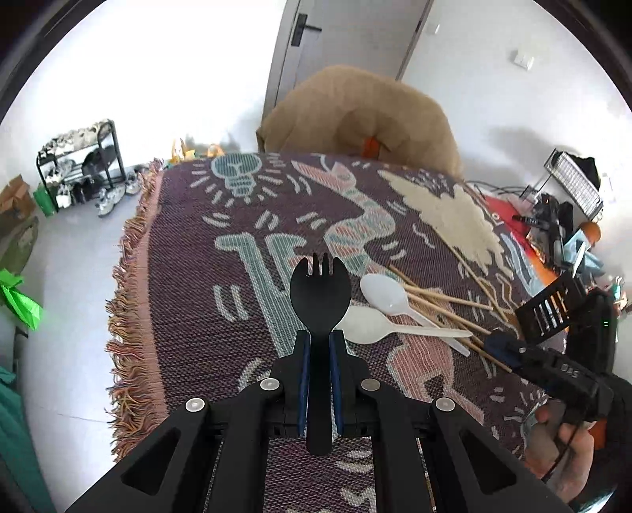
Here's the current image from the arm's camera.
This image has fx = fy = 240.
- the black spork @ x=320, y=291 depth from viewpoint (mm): 122
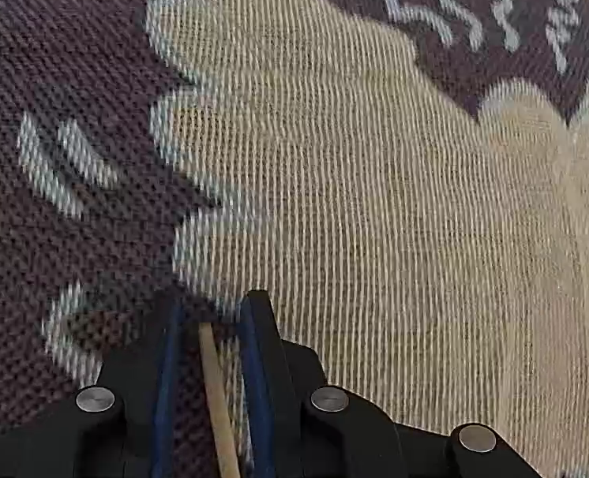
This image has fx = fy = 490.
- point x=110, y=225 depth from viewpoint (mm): 124
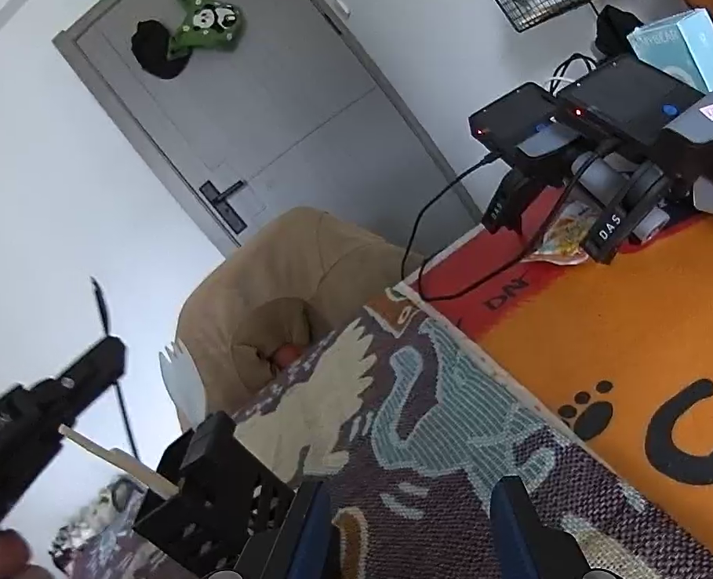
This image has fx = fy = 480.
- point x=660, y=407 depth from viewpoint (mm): 214
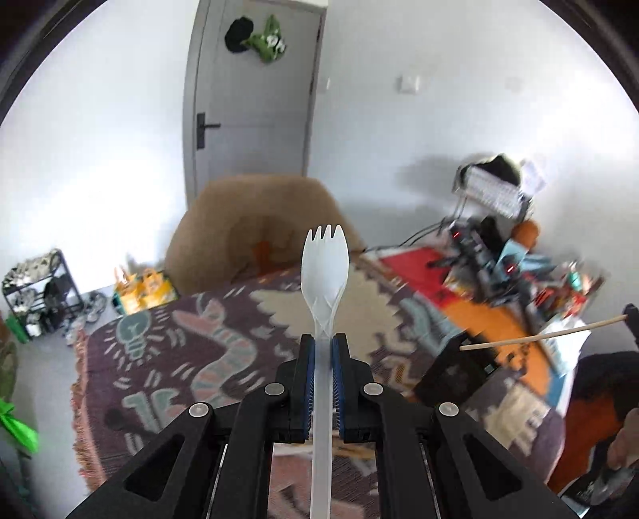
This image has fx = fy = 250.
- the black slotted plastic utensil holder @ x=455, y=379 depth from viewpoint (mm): 255
